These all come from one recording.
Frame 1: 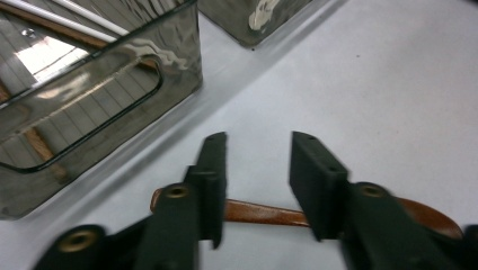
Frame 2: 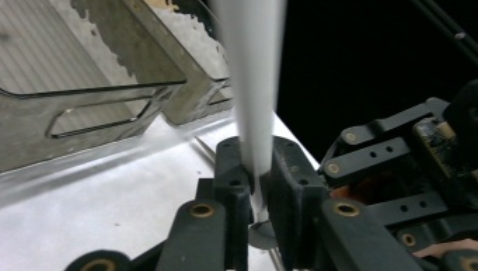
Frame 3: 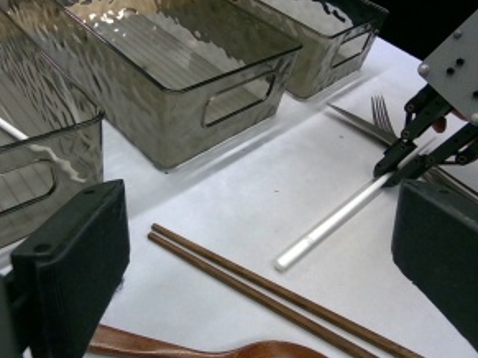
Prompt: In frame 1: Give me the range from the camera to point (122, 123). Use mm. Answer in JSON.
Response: {"answer_mm": 145}

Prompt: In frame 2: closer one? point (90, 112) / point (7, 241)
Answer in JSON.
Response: {"answer": "point (7, 241)"}

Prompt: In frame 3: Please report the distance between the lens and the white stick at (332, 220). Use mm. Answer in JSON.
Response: {"answer_mm": 282}

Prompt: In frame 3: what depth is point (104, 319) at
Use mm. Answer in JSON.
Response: {"answer_mm": 198}

